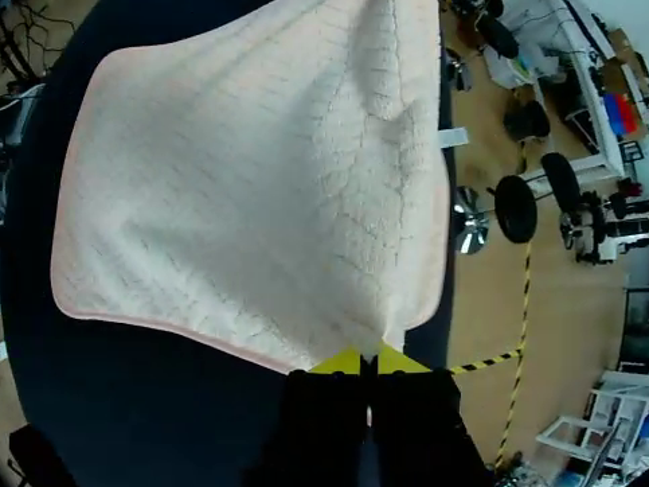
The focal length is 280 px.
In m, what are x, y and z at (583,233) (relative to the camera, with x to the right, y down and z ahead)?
(2.311, -0.106, 1.756)

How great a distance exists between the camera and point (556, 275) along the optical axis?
1.610 m

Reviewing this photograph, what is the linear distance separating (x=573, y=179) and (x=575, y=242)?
150.5 cm

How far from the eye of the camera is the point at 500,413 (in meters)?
1.331

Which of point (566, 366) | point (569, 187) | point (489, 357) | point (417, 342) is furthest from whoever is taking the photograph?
point (566, 366)

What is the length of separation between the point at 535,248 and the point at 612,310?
2.341 meters

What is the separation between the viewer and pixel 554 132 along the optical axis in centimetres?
174.1

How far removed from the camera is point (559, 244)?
1.654 m

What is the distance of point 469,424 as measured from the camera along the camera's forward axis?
1.248 m

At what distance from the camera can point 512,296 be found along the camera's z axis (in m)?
1.414

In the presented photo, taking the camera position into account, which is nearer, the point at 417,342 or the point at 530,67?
the point at 417,342

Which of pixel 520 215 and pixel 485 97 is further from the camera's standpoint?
pixel 485 97

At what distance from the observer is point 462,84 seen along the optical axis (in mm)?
1354

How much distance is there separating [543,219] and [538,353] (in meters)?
0.988

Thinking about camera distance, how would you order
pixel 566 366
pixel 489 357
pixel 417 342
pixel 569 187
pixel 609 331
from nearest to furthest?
1. pixel 417 342
2. pixel 569 187
3. pixel 489 357
4. pixel 566 366
5. pixel 609 331

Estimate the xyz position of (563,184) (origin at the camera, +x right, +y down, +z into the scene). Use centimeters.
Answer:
(100.5, -26.3, 87.1)

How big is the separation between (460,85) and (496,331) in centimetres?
149.3

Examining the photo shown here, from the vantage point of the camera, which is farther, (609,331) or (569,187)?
(609,331)

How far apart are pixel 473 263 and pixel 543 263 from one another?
788 millimetres

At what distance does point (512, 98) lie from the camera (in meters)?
1.566

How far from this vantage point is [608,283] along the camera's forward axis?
2031 mm

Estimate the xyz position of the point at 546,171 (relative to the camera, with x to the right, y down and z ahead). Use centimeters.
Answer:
(94.0, -32.4, 91.8)

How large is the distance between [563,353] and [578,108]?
229.8 centimetres
